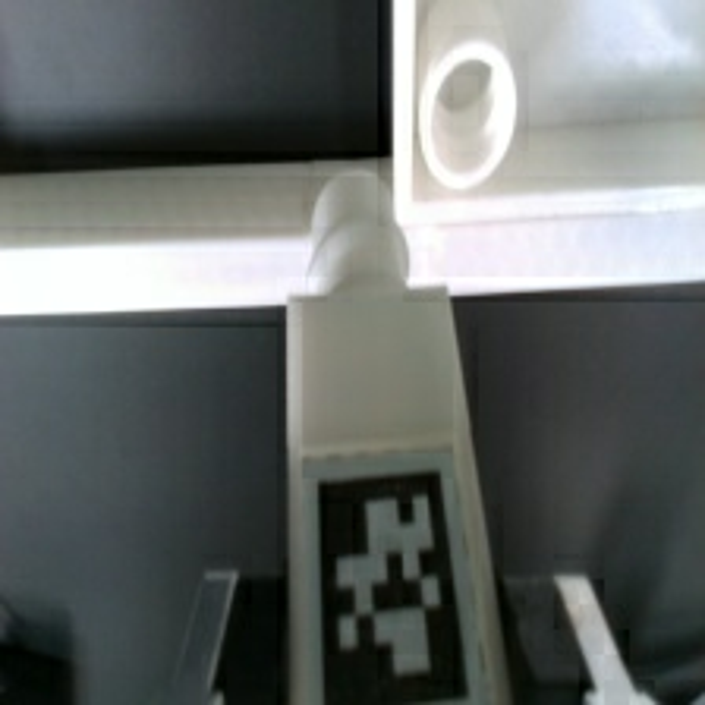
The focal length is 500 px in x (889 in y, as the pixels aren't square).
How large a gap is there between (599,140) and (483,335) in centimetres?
7.8

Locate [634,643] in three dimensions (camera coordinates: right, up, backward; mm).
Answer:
(214, -129, -386)

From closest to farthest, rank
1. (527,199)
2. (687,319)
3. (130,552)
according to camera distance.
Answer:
(527,199) < (687,319) < (130,552)

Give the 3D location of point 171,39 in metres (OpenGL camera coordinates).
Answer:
(-0.073, 0.068, -0.197)

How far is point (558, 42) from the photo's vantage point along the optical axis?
0.626ft

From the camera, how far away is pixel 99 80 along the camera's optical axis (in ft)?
0.669

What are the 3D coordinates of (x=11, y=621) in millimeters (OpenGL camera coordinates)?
(-269, -120, -385)

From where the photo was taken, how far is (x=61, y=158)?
21.8 cm

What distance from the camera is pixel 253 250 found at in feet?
0.655

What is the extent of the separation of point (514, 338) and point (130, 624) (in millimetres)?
312

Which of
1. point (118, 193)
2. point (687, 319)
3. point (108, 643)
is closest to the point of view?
point (118, 193)

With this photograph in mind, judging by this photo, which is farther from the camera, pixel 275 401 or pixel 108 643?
pixel 108 643

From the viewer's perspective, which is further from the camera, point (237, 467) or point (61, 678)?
point (61, 678)

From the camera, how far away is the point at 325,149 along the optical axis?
8.49 inches

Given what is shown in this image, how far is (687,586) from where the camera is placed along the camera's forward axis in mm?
353

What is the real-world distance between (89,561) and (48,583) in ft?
0.135

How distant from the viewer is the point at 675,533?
326 mm

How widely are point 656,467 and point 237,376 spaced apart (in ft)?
0.814

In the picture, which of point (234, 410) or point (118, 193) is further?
point (234, 410)

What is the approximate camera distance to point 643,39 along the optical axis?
0.190 metres

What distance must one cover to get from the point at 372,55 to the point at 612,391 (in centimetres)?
17.2

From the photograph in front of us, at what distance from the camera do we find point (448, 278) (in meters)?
0.203

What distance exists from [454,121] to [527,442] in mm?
141
